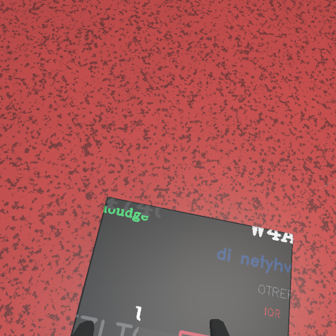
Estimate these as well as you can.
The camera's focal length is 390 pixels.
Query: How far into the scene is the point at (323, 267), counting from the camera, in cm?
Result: 21.7
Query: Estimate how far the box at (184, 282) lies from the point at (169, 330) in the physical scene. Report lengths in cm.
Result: 2.2
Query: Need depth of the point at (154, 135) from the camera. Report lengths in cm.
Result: 24.0
